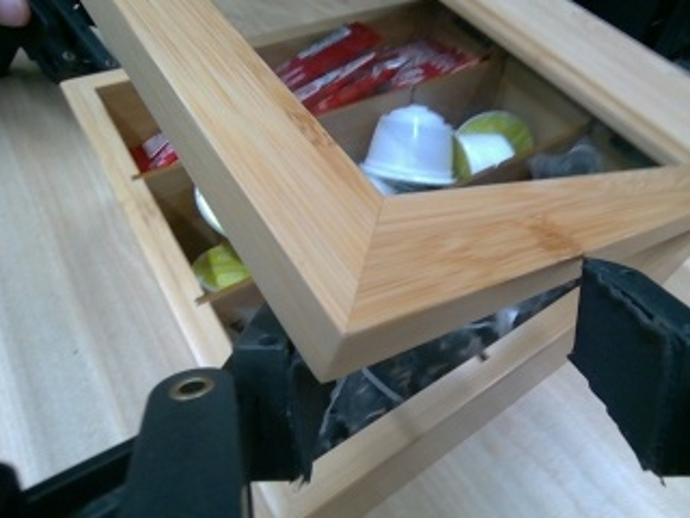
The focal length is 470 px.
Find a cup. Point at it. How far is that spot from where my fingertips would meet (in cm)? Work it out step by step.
Where the fingertips would meet: pixel (454, 286), depth ~ 11.2 cm
Cup: pixel (410, 154), depth ~ 22.7 cm
Forward = object depth - fingertip depth = 22.7 - 11.2 = 11.5 cm
Right of the fingertips ~ -1.2 cm
Down from the fingertips ~ -5.7 cm
Total distance = sqrt(forward**2 + right**2 + down**2) = sqrt(11.5**2 + (-1.2)**2 + (-5.7)**2) = 12.9 cm
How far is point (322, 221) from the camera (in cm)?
7.8
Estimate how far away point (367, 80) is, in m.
0.25
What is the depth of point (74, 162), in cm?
28.7
